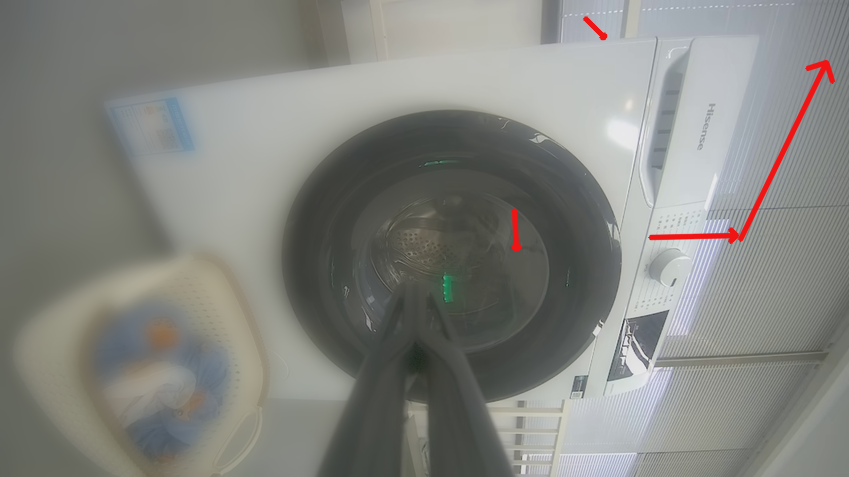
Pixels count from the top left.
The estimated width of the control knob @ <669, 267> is 0.052 meters.
